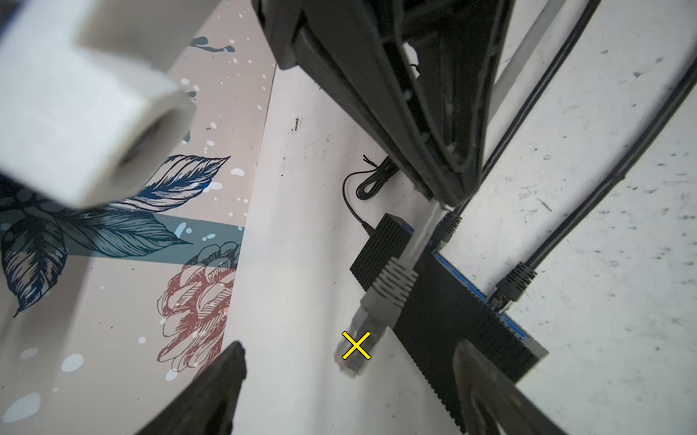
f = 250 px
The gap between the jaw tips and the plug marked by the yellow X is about 8 mm.
